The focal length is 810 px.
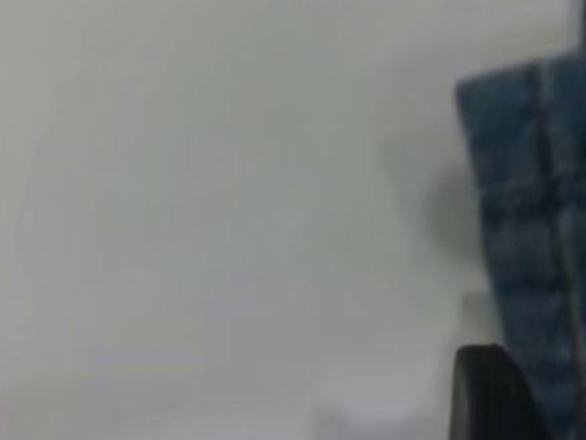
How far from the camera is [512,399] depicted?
0.351ft

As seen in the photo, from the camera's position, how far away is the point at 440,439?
0.172 meters

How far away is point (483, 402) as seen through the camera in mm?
106

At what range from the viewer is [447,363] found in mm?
174

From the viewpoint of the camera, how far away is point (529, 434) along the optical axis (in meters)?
0.099
